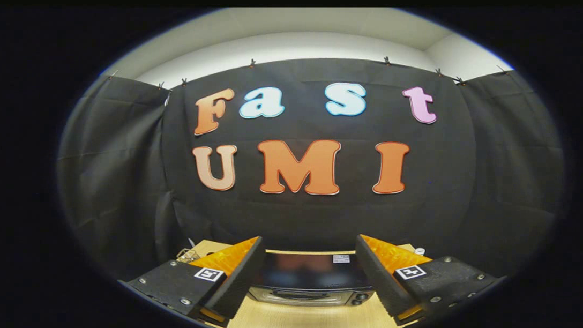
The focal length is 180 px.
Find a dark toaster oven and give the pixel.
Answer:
[310, 281]

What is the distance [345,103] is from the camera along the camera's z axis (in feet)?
2.691

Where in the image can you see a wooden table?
[311, 319]

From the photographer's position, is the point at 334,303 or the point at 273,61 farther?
the point at 273,61

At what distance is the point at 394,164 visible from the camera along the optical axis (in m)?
0.783

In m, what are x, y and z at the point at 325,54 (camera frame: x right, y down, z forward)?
(0.183, -0.793, 0.870)

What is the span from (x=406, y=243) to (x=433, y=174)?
0.490m

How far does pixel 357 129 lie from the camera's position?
815 mm

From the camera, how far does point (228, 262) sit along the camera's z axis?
9.4 centimetres

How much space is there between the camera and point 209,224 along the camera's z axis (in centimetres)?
104.1

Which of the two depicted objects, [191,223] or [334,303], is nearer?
[334,303]

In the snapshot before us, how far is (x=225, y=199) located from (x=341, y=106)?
0.884m

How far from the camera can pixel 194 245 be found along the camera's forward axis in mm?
1069

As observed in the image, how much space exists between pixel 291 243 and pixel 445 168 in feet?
3.414

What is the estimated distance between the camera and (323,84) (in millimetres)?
839

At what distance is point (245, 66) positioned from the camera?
927 mm

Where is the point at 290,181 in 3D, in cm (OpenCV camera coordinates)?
(-0.5, 10.2, 90.0)

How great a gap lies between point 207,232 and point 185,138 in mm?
748
